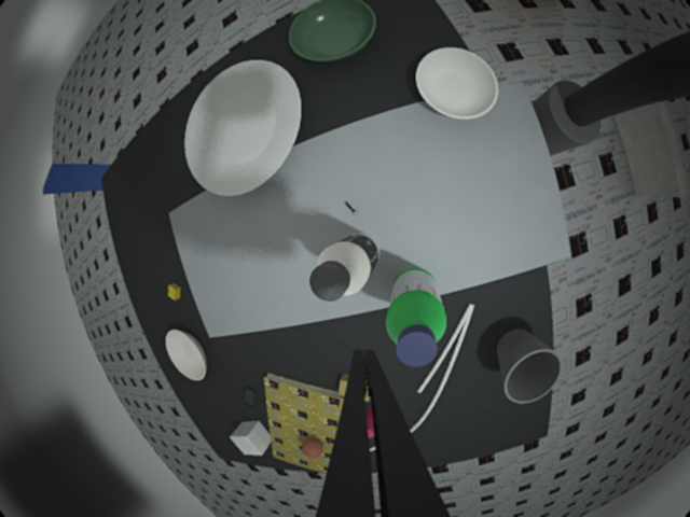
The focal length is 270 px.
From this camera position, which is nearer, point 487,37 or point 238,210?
point 238,210

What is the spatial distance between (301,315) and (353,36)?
0.40 meters

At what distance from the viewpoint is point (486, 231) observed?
28.9cm

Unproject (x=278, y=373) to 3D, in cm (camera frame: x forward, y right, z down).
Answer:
(40.4, -11.0, 19.1)

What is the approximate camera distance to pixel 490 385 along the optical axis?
323 millimetres

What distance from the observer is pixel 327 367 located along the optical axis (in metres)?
0.38

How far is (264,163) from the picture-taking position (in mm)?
328

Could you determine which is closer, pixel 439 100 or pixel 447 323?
pixel 439 100

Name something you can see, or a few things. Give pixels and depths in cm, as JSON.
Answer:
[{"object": "plate", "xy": [243, 127], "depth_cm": 33.3}, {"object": "bowl", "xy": [457, 83], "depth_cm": 25.7}, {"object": "bottle", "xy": [354, 263], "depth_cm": 22.1}, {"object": "cup", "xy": [528, 371], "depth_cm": 27.4}, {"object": "ball", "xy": [312, 448], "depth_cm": 36.9}]

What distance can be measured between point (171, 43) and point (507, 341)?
8.843 feet

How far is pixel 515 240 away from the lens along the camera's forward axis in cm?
28.1

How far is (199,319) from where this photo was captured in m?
0.43

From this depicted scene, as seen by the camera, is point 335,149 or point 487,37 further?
point 487,37

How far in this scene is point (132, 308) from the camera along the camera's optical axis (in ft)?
6.34

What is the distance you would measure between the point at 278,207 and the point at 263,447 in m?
0.45

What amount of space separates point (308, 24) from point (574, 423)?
98.14 inches

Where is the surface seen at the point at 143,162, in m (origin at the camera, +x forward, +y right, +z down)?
(0.400, -0.402, -0.193)

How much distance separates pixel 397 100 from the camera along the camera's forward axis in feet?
0.93
